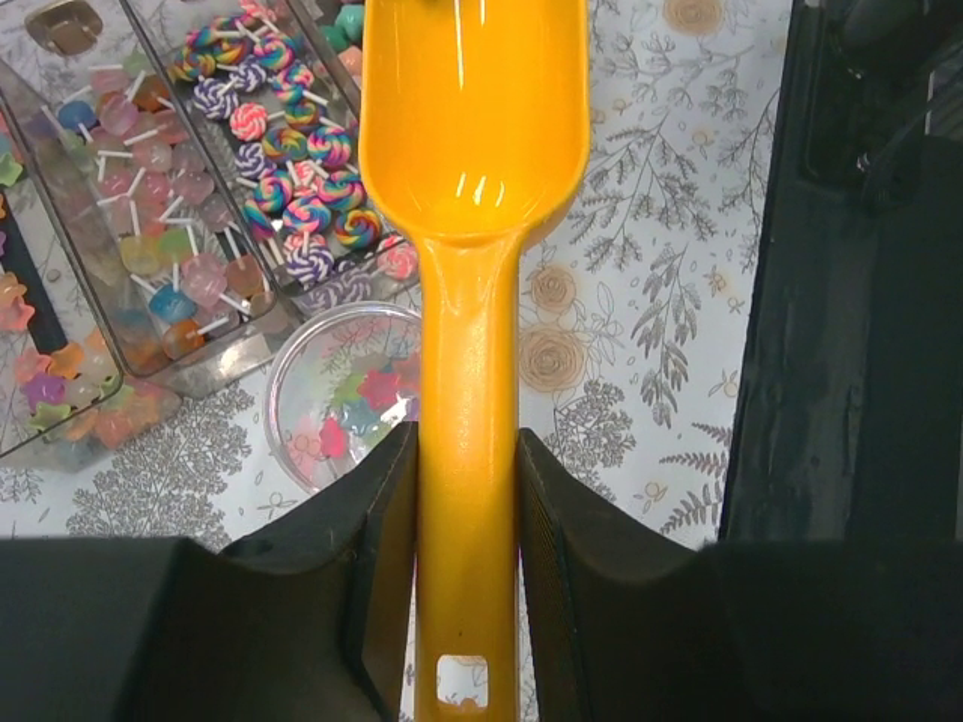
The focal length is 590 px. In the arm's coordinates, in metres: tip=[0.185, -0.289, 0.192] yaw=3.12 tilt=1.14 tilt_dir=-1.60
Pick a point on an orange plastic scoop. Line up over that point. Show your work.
Orange plastic scoop: at (476, 83)
Going straight down, the gripper lands at: (464, 437)
Gap right in the image: about 0.003 m
Gap up in the image: about 0.097 m
Image right, in the arm's axes = (cos(yaw), sin(yaw)) = (cos(3.12), sin(3.12)) = (-1.000, 0.022)
Image up, in the arm's axes = (-sin(yaw), cos(yaw)) = (-0.022, -1.000)
Move = gap right * image right + gap up * image up = 0.003 * (-1.000, 0.022) + 0.097 * (-0.022, -1.000) = (-0.005, -0.097) m
Goal = tip + move = (0.185, -0.289) + (-0.005, -0.097) = (0.180, -0.386) m
Distance to move = sqrt((-0.005)^2 + (-0.097)^2) = 0.097 m
Lined up before the move (within 0.02 m)? 0.097 >= 0.02, so no
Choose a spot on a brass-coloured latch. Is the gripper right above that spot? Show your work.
Brass-coloured latch: at (65, 29)
Going straight down, the gripper lands at: (464, 437)
Gap right in the image: about -0.235 m
Gap up in the image: about 0.255 m
Image right, in the arm's axes = (cos(yaw), sin(yaw)) = (cos(3.12), sin(3.12)) = (-1.000, 0.022)
Image up, in the arm's axes = (-sin(yaw), cos(yaw)) = (-0.022, -1.000)
Move = gap right * image right + gap up * image up = -0.235 * (-1.000, 0.022) + 0.255 * (-0.022, -1.000) = (0.229, -0.260) m
Goal = tip + move = (0.185, -0.289) + (0.229, -0.260) = (0.414, -0.549) m
Distance to move = sqrt(0.229^2 + (-0.260)^2) = 0.346 m
Lined up (within 0.02 m)? 0.346 >= 0.02, so no
